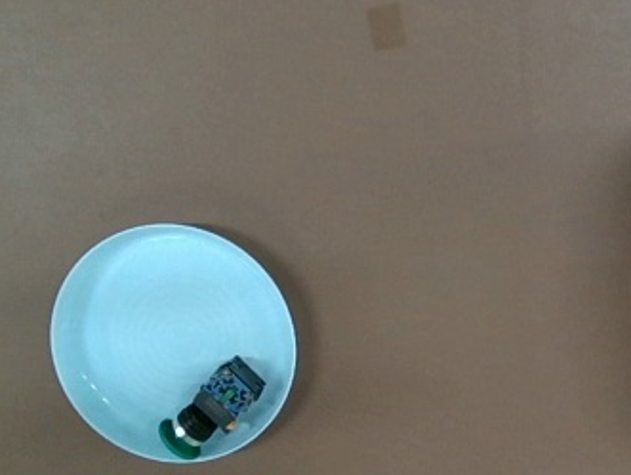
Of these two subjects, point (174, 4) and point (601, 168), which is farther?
point (174, 4)

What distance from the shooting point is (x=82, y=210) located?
58.8cm

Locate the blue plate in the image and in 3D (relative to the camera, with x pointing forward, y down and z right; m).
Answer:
(149, 323), at (0.588, 0.066, -0.124)

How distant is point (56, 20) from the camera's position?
1.876 ft

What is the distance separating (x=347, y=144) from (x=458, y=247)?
111 millimetres

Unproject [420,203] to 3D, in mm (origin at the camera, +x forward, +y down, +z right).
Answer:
(542, -25, 78)

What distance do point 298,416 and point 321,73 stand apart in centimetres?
26.1

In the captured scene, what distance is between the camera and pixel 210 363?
0.583 meters

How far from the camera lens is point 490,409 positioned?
0.553 metres

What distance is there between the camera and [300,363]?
0.575 meters

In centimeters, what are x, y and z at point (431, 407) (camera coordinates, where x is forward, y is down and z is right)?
(56.1, 13.1, 9.0)

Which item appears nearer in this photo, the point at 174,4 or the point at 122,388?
the point at 174,4

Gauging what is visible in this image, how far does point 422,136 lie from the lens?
53.5cm

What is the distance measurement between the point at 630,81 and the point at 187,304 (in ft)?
1.199

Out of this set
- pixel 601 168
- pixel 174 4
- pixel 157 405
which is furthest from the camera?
pixel 157 405

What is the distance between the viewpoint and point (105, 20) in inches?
22.25

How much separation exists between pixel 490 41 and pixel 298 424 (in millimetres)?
323

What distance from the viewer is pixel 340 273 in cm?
56.0
